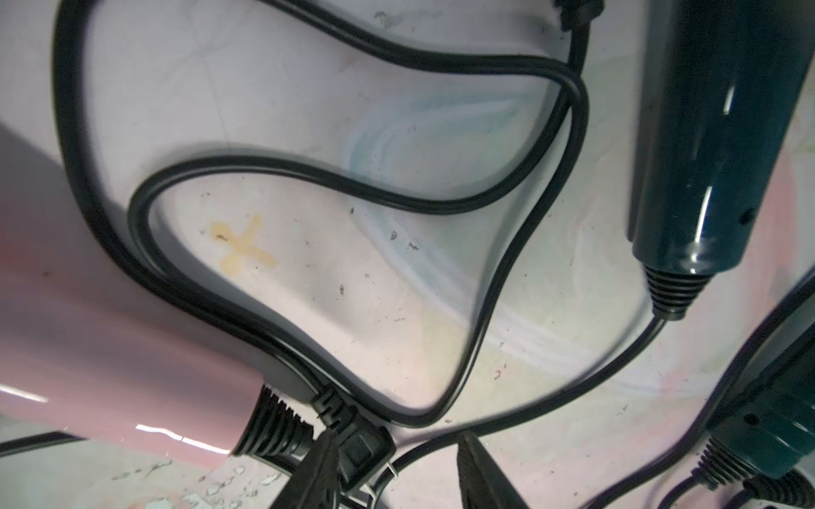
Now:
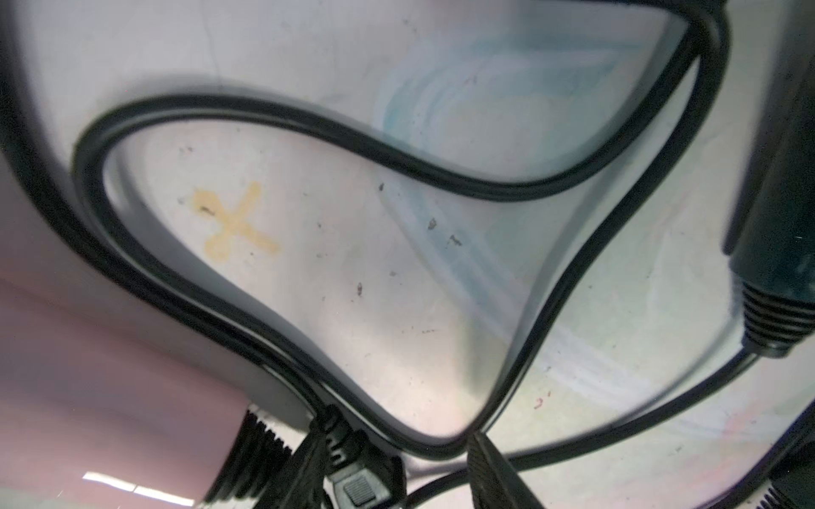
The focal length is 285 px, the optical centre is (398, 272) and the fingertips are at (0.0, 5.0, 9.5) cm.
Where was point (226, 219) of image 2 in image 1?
[236, 243]
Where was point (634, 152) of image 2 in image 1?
[542, 170]
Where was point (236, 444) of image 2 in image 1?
[255, 411]
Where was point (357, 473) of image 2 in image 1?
[353, 435]
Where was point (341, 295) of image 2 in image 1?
[327, 295]
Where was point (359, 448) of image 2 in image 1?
[352, 417]
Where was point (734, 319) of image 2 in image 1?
[647, 293]
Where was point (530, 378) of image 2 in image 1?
[486, 353]
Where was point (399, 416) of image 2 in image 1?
[383, 392]
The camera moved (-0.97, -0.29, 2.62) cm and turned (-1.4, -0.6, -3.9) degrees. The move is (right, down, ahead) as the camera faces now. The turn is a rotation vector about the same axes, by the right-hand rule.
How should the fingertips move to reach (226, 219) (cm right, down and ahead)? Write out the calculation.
Match in image 1: (236, 243)
Lens distortion: small
Corrected for the turn = (236, 243) rotated by (1.4, 0.6, 3.9) degrees = (242, 225)
Parallax in x = 242 - 226 = 16 px
Pixels from centre = 242 - 398 = -156 px
Depth = (focal length * move right - pixels from centre * move ahead) / parallax = (285 * (-0.97) - (-156) * 2.62) / 16 = (-276.45 - (-408.72)) / 16 = 132.27 / 16 = 8.3 cm
Right of the camera = (x - centre x) * depth / focal length = (226 - 398) * 8.3 / 285 = -5.0 cm
Down from the camera = (y - centre y) * depth / focal length = (219 - 272) * 8.3 / 285 = -1.5 cm
Offset = (right, down, depth) - fingertips = (-5.0, -1.5, 8.3) - (0.0, 5.0, 9.5) = (-5.0, -6.5, -1.2) cm
Would closing now pinch that exact spot? no
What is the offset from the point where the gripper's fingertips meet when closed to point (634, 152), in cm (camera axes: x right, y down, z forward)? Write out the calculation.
Match in image 1: (542, 170)
Lens distortion: small
Corrected for the turn = (542, 170) rotated by (1.4, 0.6, 3.9) degrees = (554, 172)
Parallax in x = 554 - 634 = -80 px
Pixels from centre = 554 - 398 = 156 px
Depth = (focal length * move right - pixels from centre * move ahead) / parallax = (285 * (-0.97) - 156 * 2.62) / (-80) = (-276.45 - 408.72) / (-80) = -685.17 / (-80) = 8.6 cm
Right of the camera ~ 7.1 cm
Down from the camera ~ -3.4 cm
Offset = (right, down, depth) - fingertips = (7.1, -3.4, 8.6) - (0.0, 5.0, 9.5) = (7.1, -8.4, -0.9) cm
Would closing now pinch that exact spot? no
